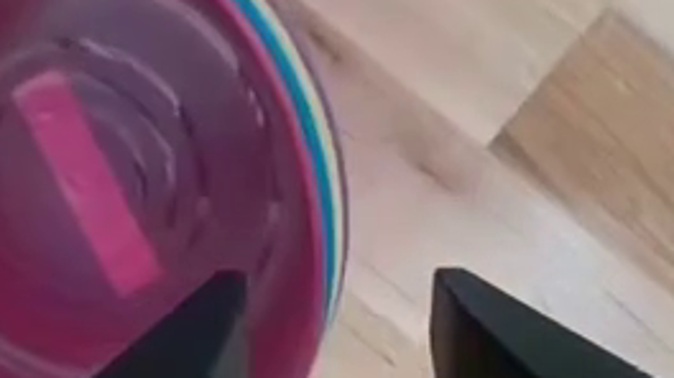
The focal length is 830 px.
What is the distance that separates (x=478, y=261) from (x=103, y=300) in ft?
0.270

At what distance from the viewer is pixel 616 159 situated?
17.3 centimetres

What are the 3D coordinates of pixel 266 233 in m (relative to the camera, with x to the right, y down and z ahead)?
(-0.015, 0.009, 0.176)

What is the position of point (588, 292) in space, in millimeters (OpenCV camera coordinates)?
(53, 22, 180)

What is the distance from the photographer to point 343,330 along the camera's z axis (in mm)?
192

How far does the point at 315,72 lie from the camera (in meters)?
0.177

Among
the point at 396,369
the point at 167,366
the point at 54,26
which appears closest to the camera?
the point at 167,366

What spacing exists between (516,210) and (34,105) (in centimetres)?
10.5

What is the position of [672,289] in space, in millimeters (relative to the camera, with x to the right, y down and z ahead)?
(69, 21, 178)

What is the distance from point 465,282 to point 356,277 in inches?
3.35

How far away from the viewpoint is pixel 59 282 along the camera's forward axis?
0.583 feet

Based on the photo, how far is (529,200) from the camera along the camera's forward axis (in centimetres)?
17.7

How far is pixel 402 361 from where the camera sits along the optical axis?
19.1 cm

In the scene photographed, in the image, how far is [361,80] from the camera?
0.579 ft

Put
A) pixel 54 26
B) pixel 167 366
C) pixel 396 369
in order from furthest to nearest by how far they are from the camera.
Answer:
pixel 396 369
pixel 54 26
pixel 167 366

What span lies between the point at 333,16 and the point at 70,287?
0.269ft

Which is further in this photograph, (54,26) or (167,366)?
(54,26)

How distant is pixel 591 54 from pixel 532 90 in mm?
13

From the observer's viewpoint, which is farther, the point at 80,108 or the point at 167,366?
the point at 80,108

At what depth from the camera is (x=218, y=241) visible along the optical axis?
17.8cm

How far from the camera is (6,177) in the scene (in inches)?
6.80

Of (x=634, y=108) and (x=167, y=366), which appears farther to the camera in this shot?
(x=634, y=108)
